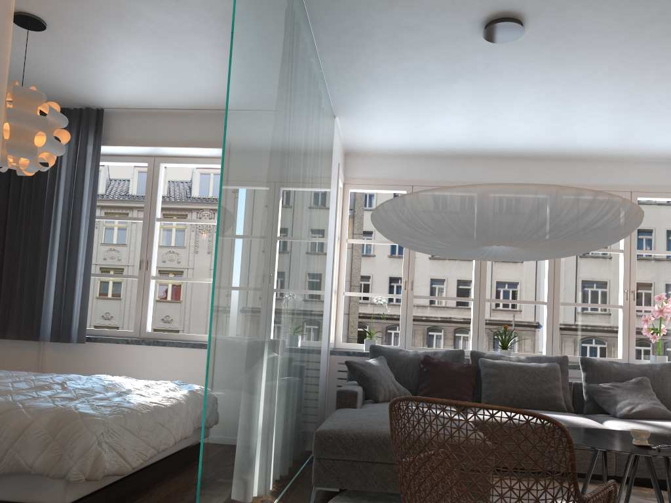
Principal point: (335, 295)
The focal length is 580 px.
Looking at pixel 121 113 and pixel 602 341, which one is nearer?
pixel 121 113

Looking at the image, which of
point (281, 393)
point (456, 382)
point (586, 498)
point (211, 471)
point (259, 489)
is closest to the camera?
point (586, 498)

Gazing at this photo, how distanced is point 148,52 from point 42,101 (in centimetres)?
79

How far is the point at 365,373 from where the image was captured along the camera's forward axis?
4.56 metres

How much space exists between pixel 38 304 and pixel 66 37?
2184mm

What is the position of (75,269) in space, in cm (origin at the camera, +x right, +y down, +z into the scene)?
(-219, -22, 488)

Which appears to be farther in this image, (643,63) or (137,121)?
(137,121)

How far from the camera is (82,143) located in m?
4.95

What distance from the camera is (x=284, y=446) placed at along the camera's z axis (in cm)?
331

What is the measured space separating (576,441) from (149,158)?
4271 millimetres

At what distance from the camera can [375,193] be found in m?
64.2

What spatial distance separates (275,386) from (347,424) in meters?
0.55

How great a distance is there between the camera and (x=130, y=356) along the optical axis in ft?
16.1

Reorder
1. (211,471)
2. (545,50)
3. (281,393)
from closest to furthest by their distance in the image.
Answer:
(211,471) → (281,393) → (545,50)

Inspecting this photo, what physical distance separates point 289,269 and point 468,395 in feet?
7.12

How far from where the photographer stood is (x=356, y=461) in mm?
3141

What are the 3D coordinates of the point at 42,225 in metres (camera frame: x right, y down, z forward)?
(-2.53, -0.60, 4.99)

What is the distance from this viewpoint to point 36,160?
11.8 feet

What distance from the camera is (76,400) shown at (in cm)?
278

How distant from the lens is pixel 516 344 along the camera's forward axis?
5631 cm

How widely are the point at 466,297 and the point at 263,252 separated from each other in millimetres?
58235

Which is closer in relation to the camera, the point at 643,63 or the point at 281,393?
the point at 281,393

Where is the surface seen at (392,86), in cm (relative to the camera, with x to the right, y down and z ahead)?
(42, -154, 428)
